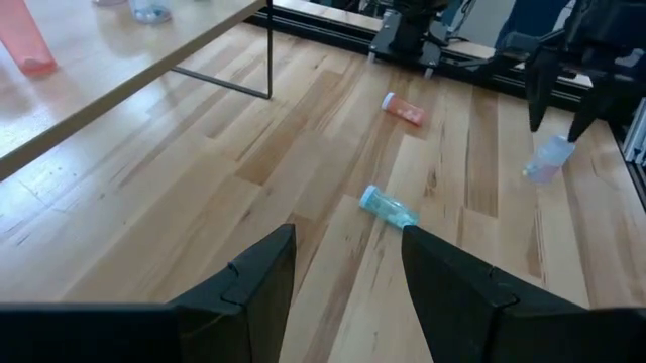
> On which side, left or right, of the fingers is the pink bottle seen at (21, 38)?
left
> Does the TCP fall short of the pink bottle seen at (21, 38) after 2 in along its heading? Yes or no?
Yes.
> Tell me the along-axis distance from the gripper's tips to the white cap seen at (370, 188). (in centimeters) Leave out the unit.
23.6
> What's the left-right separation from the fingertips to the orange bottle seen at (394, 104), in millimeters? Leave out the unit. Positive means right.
91
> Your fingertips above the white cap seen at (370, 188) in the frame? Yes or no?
No.
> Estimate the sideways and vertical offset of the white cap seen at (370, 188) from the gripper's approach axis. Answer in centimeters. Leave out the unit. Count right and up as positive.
[3.8, -6.9]
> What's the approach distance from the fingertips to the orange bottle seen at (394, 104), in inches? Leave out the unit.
15.8
